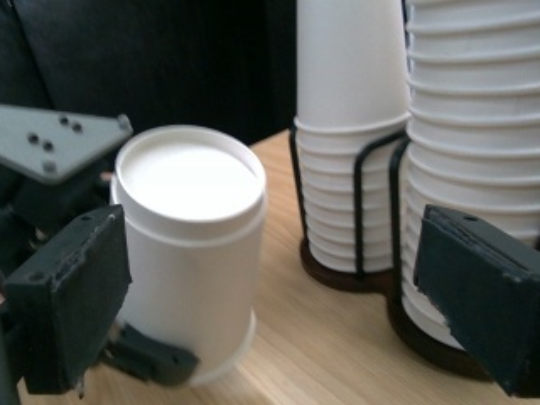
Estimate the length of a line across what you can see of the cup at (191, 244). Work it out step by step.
Actual span ≈ 12.5 cm
Endpoints: (191, 127), (191, 383)
Apparent span = 383 - 127 = 256 px
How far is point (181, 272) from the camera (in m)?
0.142
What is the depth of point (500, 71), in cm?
15.0
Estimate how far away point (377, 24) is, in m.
0.227
